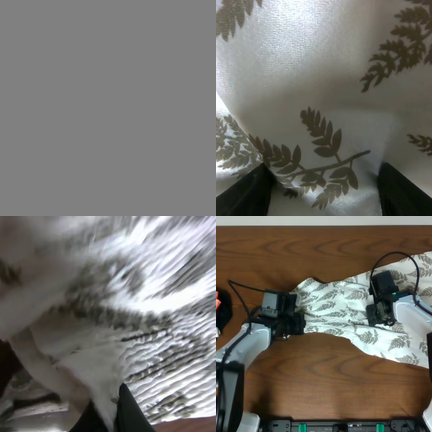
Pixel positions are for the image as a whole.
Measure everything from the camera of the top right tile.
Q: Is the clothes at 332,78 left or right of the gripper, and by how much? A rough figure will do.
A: right 3 millimetres
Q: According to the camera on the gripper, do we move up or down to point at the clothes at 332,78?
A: up
